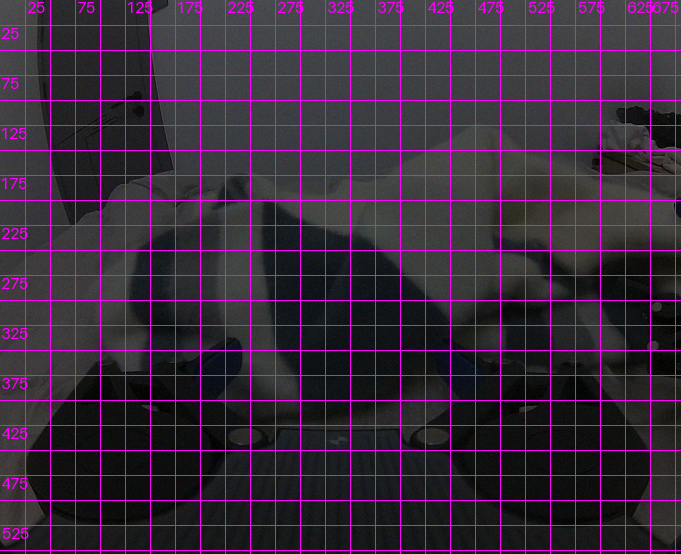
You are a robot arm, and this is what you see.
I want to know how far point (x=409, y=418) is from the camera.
158 millimetres

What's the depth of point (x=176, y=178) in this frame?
611 millimetres

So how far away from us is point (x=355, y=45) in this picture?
829 millimetres

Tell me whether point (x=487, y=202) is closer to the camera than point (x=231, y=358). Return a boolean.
False

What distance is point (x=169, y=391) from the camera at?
75 millimetres

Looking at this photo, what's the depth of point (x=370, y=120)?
955 millimetres

